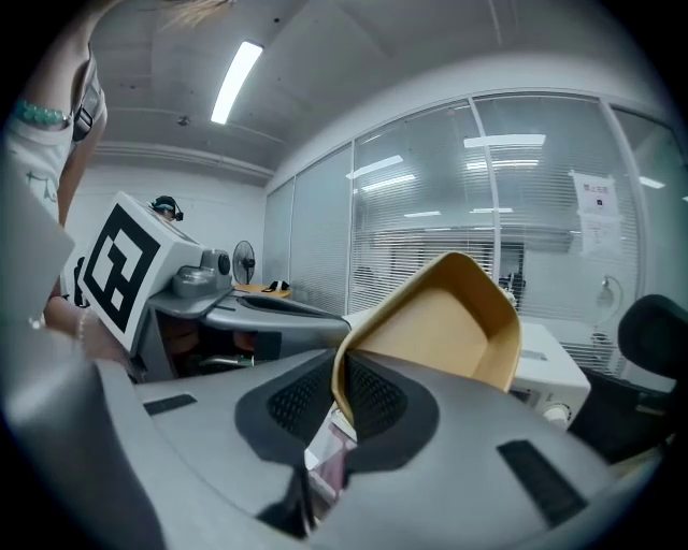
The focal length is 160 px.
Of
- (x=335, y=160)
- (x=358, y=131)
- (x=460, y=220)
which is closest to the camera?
(x=460, y=220)

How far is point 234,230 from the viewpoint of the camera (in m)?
2.50

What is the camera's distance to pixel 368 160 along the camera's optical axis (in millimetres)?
1263

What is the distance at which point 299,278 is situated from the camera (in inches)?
78.77

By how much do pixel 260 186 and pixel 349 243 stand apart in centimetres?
261.0

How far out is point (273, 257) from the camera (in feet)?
8.24

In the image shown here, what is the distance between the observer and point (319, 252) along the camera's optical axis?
1.72 metres

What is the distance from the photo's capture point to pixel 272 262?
8.356ft

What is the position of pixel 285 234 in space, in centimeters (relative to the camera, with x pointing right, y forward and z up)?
(-85.5, 224.4, 54.9)

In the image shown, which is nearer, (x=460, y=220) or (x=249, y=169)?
(x=460, y=220)

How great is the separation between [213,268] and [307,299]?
6.035 feet

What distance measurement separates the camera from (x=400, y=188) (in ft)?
3.56

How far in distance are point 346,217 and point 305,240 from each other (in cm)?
67.2

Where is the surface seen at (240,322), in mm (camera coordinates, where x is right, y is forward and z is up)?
(-57, 78, -28)

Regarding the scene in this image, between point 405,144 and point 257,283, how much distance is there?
299.4 cm

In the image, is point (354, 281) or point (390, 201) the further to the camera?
point (354, 281)

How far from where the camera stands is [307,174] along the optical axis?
1889 millimetres
